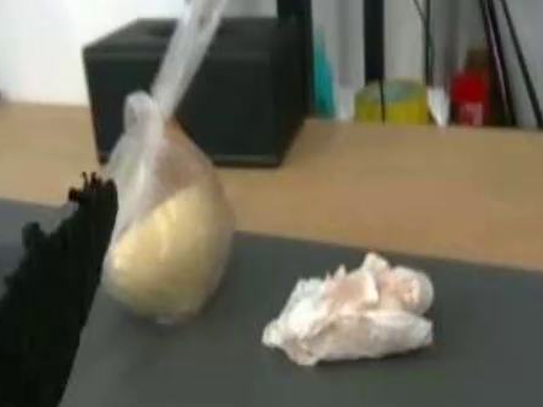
Seen from the camera, the spot at pixel (x=488, y=208) lies at a depth of 48.3 centimeters.
Looking at the spot at pixel (x=212, y=371) and the spot at pixel (x=17, y=64), what sits nearer the lens is the spot at pixel (x=212, y=371).
Relative to the camera, the spot at pixel (x=480, y=172) sits at a depth of 54.1 centimeters.
The range from the camera to the spot at pixel (x=505, y=253) is 42.6 centimeters.
Judging by eye, the spot at pixel (x=177, y=48) is 37.2 centimeters from the camera.
